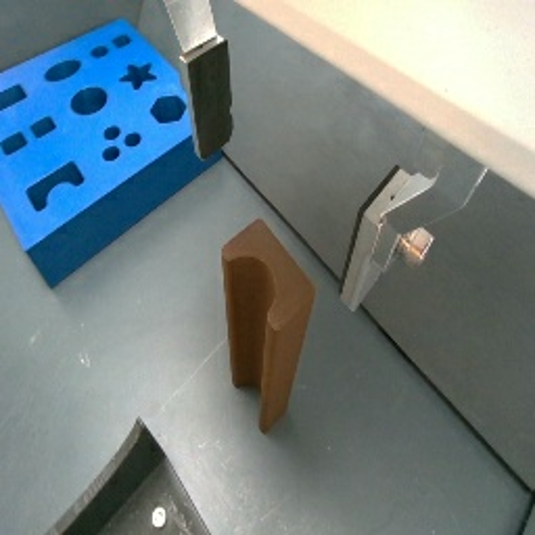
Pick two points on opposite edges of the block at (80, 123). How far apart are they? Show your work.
True size ≈ 23.1 cm
Edges: (46, 53), (131, 224)
Size in the image = sqrt((131 - 46)^2 + (224 - 53)^2) = 191 px
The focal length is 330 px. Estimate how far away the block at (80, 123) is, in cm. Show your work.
Depth = focal length * true size / size in the image = 330 * 23.1 / 191 = 39.9 cm
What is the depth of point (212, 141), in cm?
14.4
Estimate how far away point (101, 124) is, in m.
0.372
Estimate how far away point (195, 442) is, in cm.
27.6
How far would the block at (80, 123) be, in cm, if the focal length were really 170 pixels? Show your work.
Depth = focal length * true size / size in the image = 170 * 23.1 / 191 = 20.6 cm
